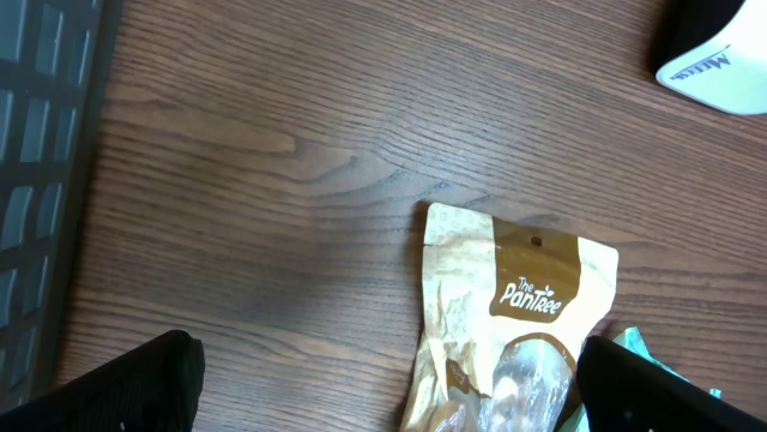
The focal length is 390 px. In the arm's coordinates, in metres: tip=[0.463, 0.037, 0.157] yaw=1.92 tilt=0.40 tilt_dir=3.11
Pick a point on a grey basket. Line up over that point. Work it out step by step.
Grey basket: at (56, 31)
Going straight down, the gripper lands at: (345, 246)
Offset right in the image ≈ -0.122 m
Offset up in the image ≈ 0.102 m
Image right, in the arm's axes = (cos(yaw), sin(yaw)) = (cos(1.92), sin(1.92)) = (-0.342, 0.940)
Image up, in the arm's axes = (-sin(yaw), cos(yaw)) = (-0.940, -0.342)
Move = offset right * image right + offset up * image up = -0.122 * (-0.342, 0.940) + 0.102 * (-0.940, -0.342) = (-0.054, -0.150) m
Goal = tip + move = (0.463, 0.037) + (-0.054, -0.150) = (0.409, -0.113) m
Distance to move = sqrt((-0.054)^2 + (-0.150)^2) = 0.159 m
Lined up to begin with (within 0.02 m)? 0.159 >= 0.02, so no
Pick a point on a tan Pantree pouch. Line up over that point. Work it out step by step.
Tan Pantree pouch: at (520, 281)
Going straight down, the gripper lands at: (345, 246)
Offset right in the image ≈ 0.104 m
Offset up in the image ≈ -0.016 m
Image right, in the arm's axes = (cos(yaw), sin(yaw)) = (cos(1.92), sin(1.92)) = (-0.342, 0.940)
Image up, in the arm's axes = (-sin(yaw), cos(yaw)) = (-0.940, -0.342)
Move = offset right * image right + offset up * image up = 0.104 * (-0.342, 0.940) + (-0.016) * (-0.940, -0.342) = (-0.021, 0.103) m
Goal = tip + move = (0.463, 0.037) + (-0.021, 0.103) = (0.442, 0.140) m
Distance to move = sqrt((-0.021)^2 + 0.103^2) = 0.105 m
Lined up to begin with (within 0.02 m)? 0.105 >= 0.02, so no
